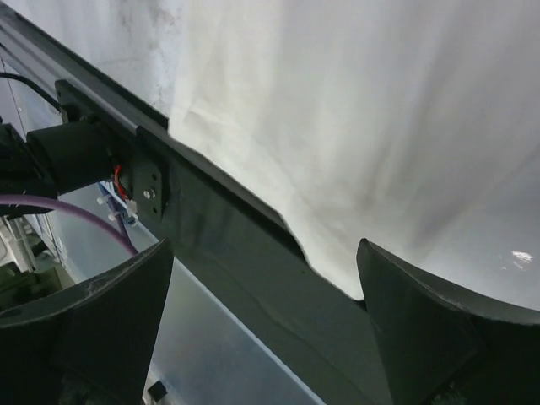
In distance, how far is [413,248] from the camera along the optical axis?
163mm

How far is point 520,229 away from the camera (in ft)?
0.422

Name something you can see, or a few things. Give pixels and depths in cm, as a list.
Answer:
- black base plate [245,245]: 25.3 cm
- hem [289,206]: 20.8 cm

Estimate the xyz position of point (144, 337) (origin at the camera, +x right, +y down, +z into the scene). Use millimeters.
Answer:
(-44, 47, 116)

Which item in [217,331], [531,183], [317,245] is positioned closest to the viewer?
[531,183]

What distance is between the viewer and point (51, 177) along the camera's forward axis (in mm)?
277

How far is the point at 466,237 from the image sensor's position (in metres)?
0.144

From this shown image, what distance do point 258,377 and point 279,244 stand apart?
0.179 metres

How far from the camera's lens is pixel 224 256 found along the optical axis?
277 millimetres

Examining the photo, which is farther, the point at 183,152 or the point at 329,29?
the point at 183,152

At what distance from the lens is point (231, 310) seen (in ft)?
1.003

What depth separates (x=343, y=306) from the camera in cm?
20.9

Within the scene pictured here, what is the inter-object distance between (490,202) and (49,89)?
47.4 cm

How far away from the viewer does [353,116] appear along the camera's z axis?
15.7 cm

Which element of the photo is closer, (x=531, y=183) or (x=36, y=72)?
(x=531, y=183)

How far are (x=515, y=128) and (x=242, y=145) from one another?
14.5 cm

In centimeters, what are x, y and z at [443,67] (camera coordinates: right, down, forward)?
(6.7, -5.2, 12.5)

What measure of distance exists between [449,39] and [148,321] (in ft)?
0.496
